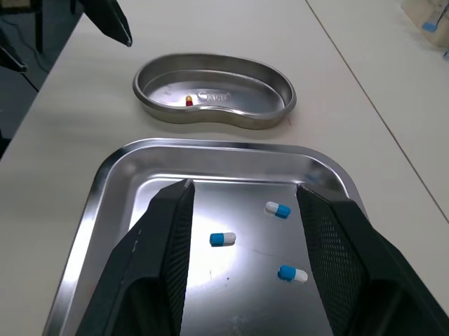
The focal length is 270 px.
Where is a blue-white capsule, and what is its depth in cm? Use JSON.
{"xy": [219, 239], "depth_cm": 20.6}
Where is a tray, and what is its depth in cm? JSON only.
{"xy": [240, 92], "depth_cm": 32.8}
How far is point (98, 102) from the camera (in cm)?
29.3
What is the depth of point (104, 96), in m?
0.301
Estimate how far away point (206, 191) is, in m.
0.236
